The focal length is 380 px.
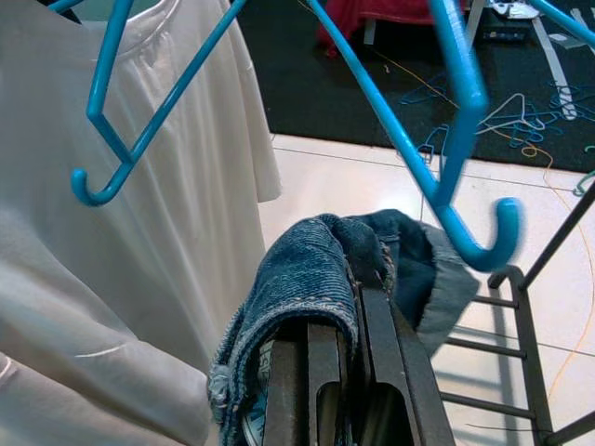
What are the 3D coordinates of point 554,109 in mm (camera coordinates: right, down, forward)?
(892, -380, 1298)

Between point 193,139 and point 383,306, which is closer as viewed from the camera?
point 383,306

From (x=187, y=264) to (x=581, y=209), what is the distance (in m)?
0.626

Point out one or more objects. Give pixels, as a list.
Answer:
- blue hanger (481,255)

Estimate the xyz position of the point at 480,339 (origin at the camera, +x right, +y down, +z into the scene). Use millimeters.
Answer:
(400, 267, 821)

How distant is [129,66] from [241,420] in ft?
0.912

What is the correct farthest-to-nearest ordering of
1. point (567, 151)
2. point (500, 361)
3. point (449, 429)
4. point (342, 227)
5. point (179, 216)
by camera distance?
point (567, 151) → point (500, 361) → point (179, 216) → point (342, 227) → point (449, 429)

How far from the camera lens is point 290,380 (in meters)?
0.066

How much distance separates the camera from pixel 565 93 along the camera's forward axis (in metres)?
1.348

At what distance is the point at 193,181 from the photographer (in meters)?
0.387

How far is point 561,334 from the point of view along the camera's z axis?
82.2cm

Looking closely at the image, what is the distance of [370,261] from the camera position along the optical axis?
11.1 centimetres

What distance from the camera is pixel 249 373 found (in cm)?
8.1

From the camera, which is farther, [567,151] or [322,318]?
[567,151]

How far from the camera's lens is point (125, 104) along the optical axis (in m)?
0.286

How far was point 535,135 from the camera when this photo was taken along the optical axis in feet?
4.013

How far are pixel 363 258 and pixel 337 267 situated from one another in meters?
0.023

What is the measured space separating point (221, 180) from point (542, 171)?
1.073 meters
